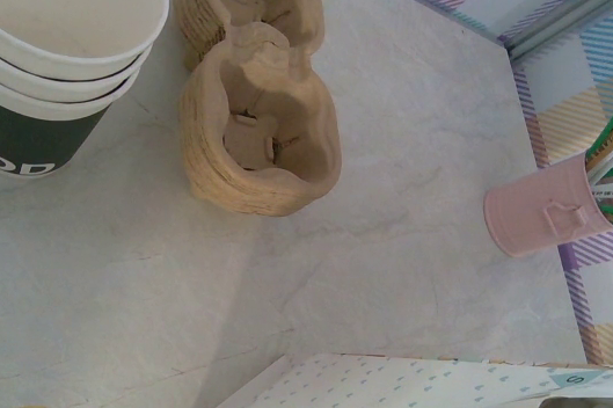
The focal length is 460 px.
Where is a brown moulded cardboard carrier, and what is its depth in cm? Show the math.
Pixel: (258, 119)
Opposite edges: (251, 24), (266, 214)
Apparent span = sqrt((266 - 251)^2 + (214 - 24)^2) = 191 px
Real span: about 12.8 cm
Depth = focal length * real span / apparent span = 460 * 12.8 / 191 = 30.8 cm
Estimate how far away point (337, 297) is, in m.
0.39
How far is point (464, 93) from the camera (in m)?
0.61
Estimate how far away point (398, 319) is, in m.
0.43
